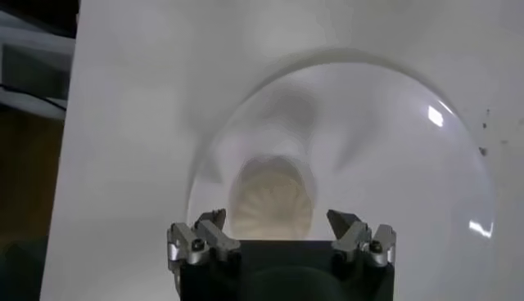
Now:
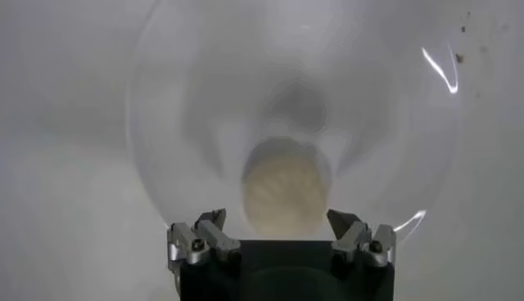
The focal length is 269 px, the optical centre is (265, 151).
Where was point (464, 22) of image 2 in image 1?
[485, 120]
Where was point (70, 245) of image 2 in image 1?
out of view
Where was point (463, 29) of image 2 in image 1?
[484, 125]
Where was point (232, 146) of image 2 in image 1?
hidden
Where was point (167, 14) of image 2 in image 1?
[219, 134]
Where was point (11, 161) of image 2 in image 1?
[74, 275]
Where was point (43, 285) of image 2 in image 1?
out of view
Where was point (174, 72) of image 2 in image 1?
[226, 184]
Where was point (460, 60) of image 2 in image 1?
[484, 153]
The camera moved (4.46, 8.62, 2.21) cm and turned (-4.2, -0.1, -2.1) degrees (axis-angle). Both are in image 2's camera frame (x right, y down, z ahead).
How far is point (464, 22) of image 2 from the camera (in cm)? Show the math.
Match in image 1: (485, 120)
Lens distortion: small
With the camera's turn undone = (485, 120) rotated by (4.2, 0.1, 2.1) degrees = (489, 108)
Shift in y = 108 - 22 = 86 px
Pixels from centre = 108 - 151 = -43 px
Depth = (focal length * move down - pixels from centre * move ahead) / shift = (269 * 8.62 - (-43) * 2.21) / 86 = (2318.78 - (-95.03)) / 86 = 2413.81 / 86 = 28.1 cm
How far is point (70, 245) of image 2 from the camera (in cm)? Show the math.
Match in image 1: out of view, so can't triangulate
Estimated depth: about 26.0 cm
